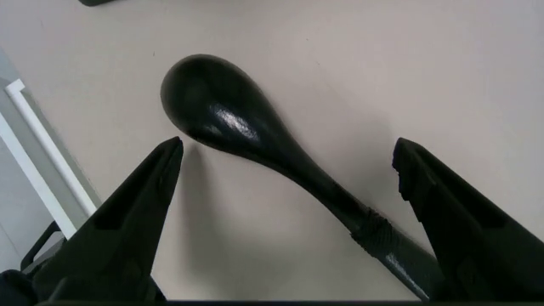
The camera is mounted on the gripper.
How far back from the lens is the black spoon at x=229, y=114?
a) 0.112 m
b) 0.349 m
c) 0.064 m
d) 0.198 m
a) 0.112 m
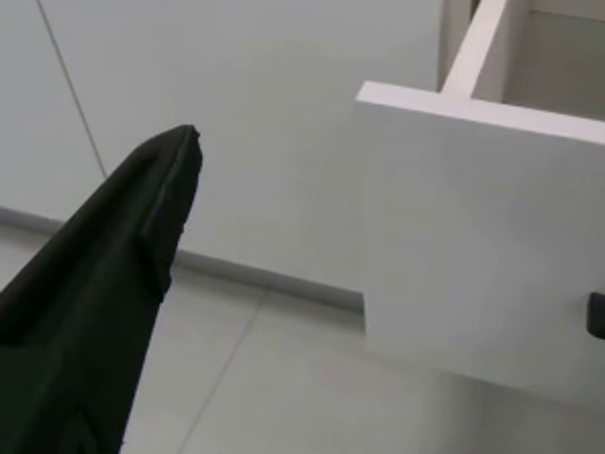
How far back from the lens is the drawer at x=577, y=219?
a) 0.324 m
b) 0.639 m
a) 0.324 m
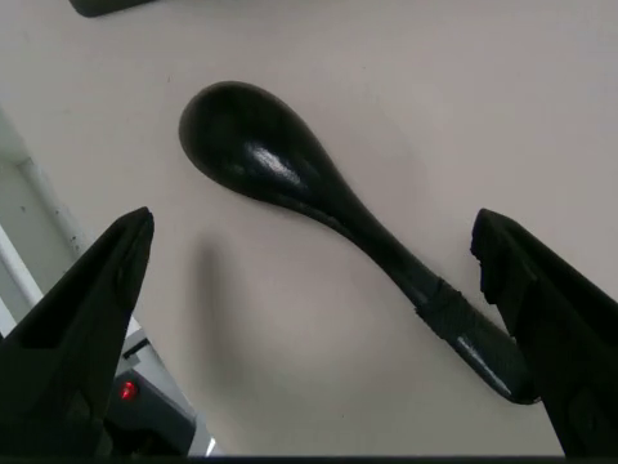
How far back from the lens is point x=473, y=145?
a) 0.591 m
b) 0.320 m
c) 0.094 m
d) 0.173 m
d) 0.173 m
